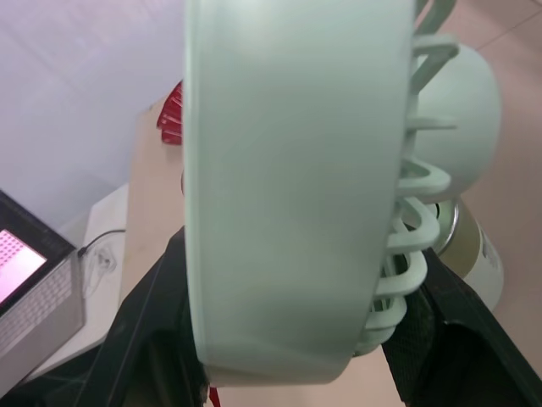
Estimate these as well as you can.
In this photo, of the spot at pixel (251, 166) and the spot at pixel (45, 310), the one closer to the camera is the spot at pixel (251, 166).
The spot at pixel (445, 272) has a depth from the camera of 6.9 centimeters.
The spot at pixel (295, 29) appears at a camera distance of 5.5 centimeters.
From the lens, the spot at pixel (235, 377) is about 6.6 centimeters away.
